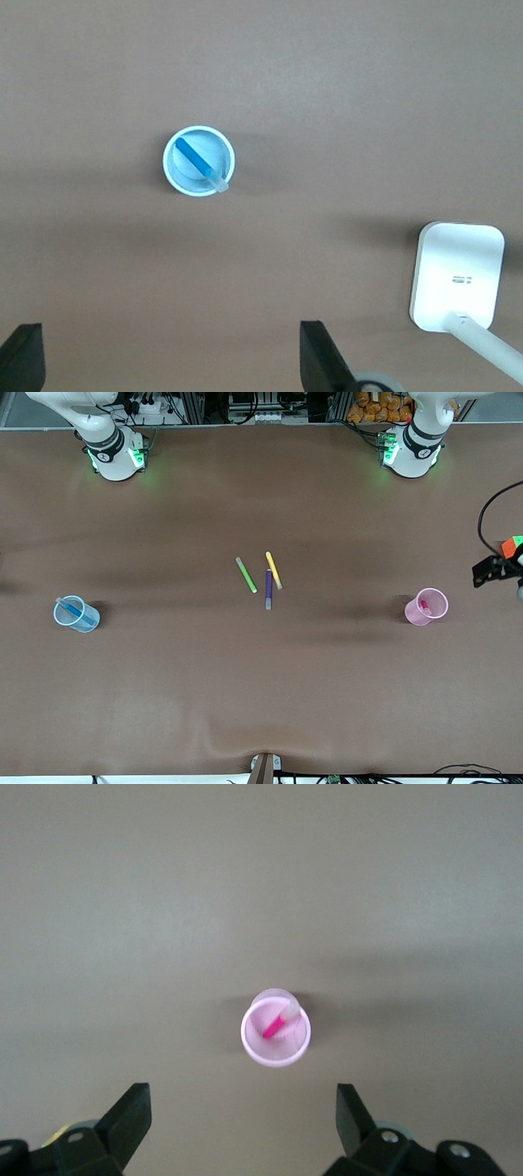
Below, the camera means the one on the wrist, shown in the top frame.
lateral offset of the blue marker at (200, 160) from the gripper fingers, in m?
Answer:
right 0.013 m
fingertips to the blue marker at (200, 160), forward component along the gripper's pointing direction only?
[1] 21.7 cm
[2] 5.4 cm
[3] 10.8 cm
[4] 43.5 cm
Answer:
4
